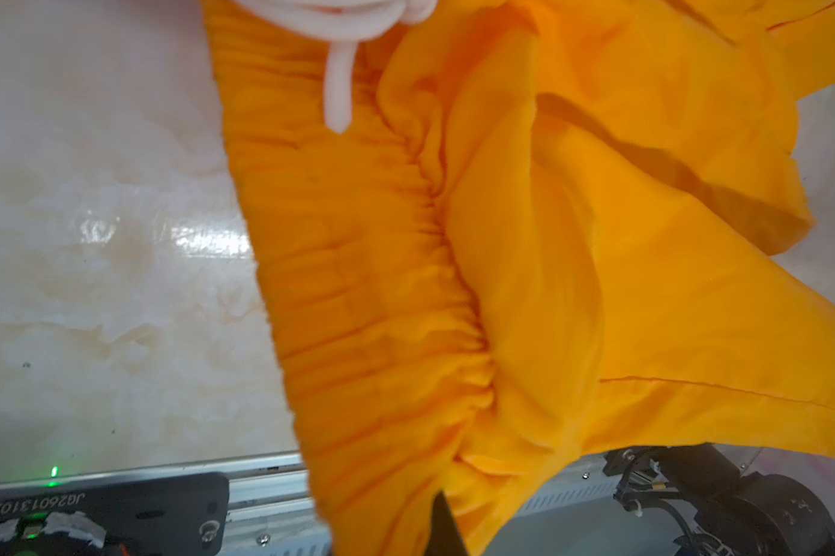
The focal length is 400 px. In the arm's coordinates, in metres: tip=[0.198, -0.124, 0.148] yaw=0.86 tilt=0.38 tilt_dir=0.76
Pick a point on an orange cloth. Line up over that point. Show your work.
Orange cloth: pixel (607, 80)
Going straight down, the gripper lands at: (290, 232)
Offset right in the picture ≈ 0.147 m
Offset up in the picture ≈ 0.068 m
Picture right, in the arm's axes = (cos(yaw), sin(yaw)) = (cos(0.86), sin(0.86)) = (0.652, 0.758)
Picture up, in the arm's axes = (-sin(yaw), cos(yaw)) = (-0.758, 0.652)
Move = offset right · picture right + offset up · picture up = 0.147 · (0.652, 0.758) + 0.068 · (-0.758, 0.652) = (0.044, 0.156) m
New position = tip + move = (0.198, -0.124) + (0.044, 0.156) = (0.242, 0.032) m
Distance to move = √(0.044² + 0.156²) = 0.162 m
Lined up before moving (within 0.02 m)? 0.162 ≥ 0.02, so no
